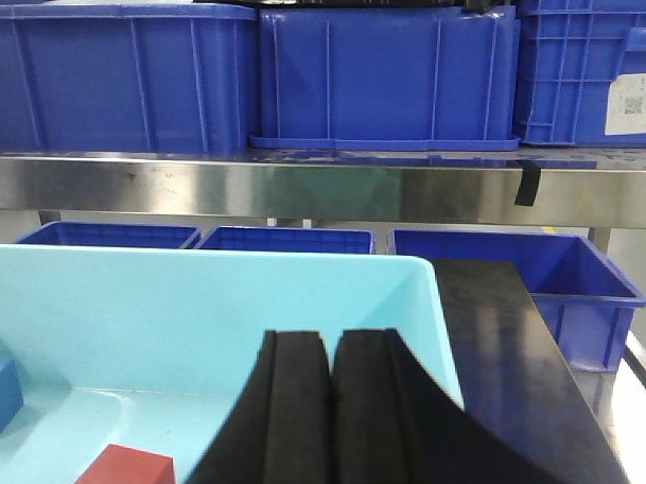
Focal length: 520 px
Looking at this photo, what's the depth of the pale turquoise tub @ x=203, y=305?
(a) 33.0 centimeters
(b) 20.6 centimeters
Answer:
a
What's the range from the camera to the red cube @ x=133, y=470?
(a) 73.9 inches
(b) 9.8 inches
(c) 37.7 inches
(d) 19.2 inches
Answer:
b
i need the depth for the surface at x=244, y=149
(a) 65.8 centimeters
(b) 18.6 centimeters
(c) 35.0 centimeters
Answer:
a
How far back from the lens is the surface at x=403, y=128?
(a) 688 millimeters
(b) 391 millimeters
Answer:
a
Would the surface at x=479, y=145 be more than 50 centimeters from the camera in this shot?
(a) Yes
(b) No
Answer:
a
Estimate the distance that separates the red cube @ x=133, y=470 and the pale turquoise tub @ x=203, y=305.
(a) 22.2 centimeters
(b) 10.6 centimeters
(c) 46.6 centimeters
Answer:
b
